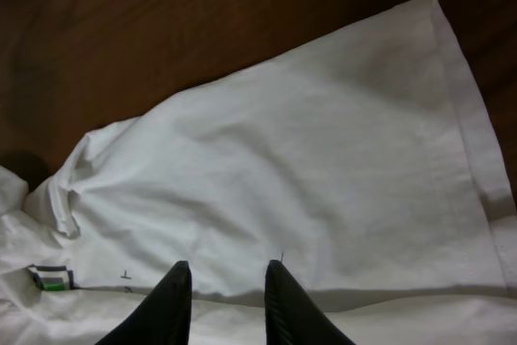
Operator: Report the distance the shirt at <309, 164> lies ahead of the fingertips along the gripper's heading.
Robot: about 0.131 m
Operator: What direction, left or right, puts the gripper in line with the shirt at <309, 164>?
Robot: right
